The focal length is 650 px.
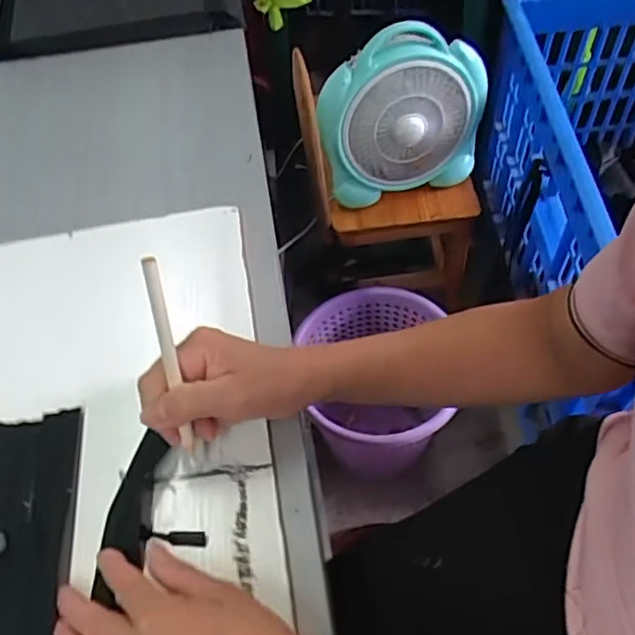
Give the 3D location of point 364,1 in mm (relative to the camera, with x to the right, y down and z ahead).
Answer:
(127, -851, 1745)

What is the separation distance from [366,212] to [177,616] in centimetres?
71.8

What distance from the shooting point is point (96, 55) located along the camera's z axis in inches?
29.34

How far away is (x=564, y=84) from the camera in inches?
43.87

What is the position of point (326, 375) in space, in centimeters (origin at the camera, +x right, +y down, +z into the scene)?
(0.6, 3.9, 44.3)

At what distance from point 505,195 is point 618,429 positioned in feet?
2.385

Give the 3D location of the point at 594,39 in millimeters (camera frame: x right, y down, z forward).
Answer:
(448, -449, 1048)

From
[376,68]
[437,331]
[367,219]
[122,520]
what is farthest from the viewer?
[367,219]

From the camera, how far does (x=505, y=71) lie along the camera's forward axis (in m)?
1.048

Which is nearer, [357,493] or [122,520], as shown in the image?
[122,520]

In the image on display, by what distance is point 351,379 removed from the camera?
1.500ft

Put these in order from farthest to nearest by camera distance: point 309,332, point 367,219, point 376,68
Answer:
point 309,332, point 367,219, point 376,68

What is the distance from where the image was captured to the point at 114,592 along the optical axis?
39.0 cm

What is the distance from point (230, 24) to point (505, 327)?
19.01 inches

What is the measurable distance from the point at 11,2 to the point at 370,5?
3.785 feet

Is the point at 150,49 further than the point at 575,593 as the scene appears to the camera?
Yes

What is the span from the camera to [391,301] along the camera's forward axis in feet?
3.559

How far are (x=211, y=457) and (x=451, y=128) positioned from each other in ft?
2.118

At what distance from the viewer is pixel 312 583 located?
411 millimetres

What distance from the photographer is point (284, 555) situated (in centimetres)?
41.7

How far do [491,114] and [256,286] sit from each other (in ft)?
1.608

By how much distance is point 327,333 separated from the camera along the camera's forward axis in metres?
1.079

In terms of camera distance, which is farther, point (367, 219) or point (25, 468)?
point (367, 219)
